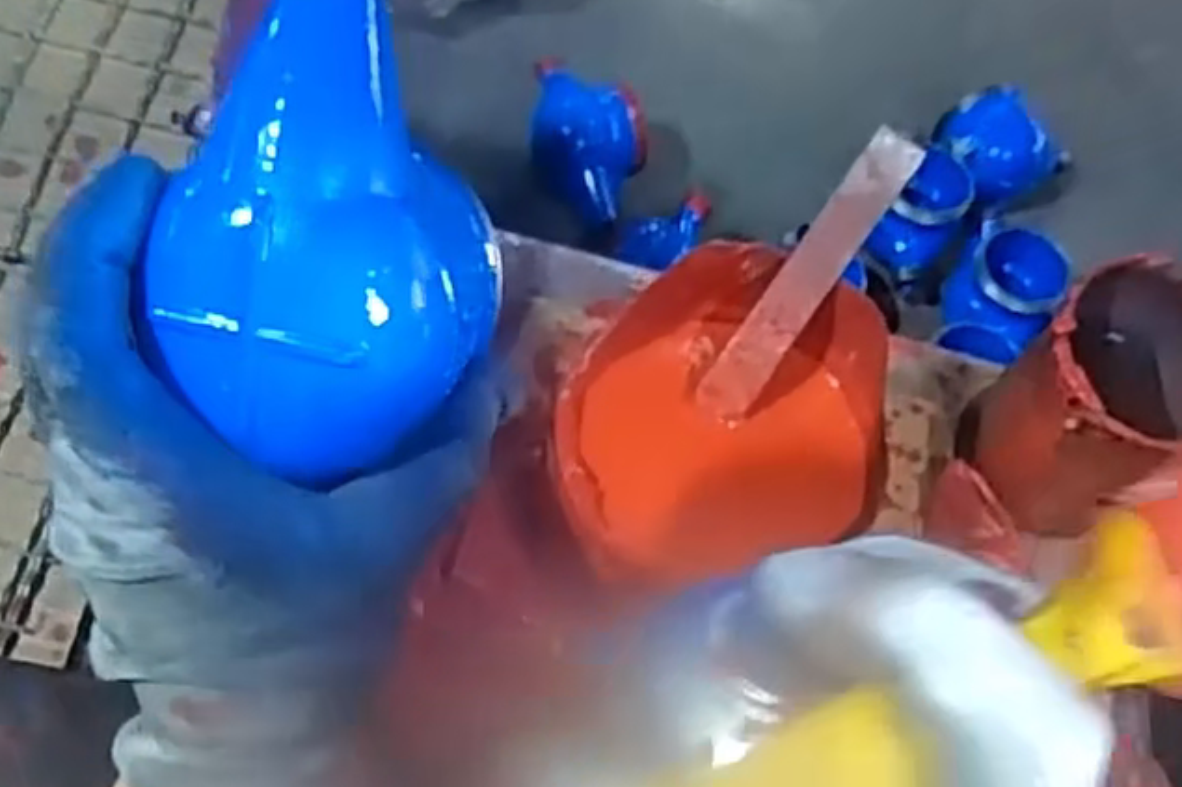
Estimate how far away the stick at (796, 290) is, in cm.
59.2
